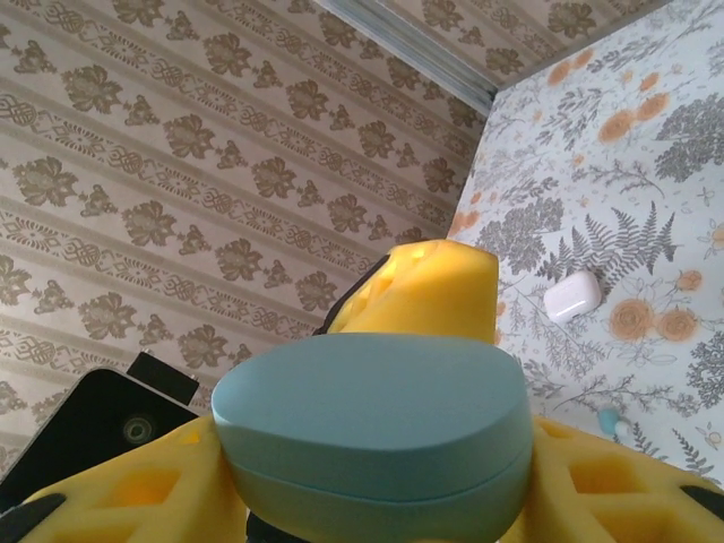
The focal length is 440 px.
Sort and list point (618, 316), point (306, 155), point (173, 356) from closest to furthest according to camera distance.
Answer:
point (618, 316) → point (173, 356) → point (306, 155)

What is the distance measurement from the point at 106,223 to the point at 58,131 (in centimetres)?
13.3

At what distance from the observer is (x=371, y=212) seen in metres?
0.770

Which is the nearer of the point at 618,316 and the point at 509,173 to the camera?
the point at 618,316

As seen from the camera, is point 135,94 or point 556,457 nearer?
point 556,457

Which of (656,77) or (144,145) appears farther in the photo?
(144,145)

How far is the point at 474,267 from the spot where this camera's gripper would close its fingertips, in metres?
0.049

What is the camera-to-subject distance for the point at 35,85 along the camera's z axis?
575 millimetres

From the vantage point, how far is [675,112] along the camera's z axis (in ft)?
1.446

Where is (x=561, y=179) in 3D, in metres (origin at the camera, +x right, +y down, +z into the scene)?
(0.246, -0.115, 0.550)

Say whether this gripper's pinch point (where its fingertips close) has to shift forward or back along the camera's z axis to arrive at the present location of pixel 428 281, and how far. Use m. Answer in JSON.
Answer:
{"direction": "forward", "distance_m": 0.022}

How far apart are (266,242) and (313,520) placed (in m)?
0.658

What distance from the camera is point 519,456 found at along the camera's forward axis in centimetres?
6.9

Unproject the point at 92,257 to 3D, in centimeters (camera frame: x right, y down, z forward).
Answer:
(-37.7, -1.9, 60.5)

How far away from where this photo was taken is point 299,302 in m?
0.723

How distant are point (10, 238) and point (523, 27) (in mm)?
787

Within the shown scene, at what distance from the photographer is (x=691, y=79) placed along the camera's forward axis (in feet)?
1.442

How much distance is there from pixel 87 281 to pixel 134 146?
0.199 metres

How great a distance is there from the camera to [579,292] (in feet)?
1.432

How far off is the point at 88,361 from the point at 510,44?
31.61 inches

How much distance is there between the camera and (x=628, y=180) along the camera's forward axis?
0.460 m

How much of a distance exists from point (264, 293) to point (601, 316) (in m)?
0.475

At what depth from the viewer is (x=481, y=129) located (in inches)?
33.83

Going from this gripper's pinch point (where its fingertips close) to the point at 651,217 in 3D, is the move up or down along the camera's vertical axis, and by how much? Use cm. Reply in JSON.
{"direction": "up", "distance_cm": 8.7}

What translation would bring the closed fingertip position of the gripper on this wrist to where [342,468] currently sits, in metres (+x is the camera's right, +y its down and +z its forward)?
(-0.004, -0.009, -0.033)

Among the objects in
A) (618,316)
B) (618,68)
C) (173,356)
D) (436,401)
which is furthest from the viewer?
(173,356)

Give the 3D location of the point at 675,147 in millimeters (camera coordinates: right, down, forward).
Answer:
(303, -120, 426)
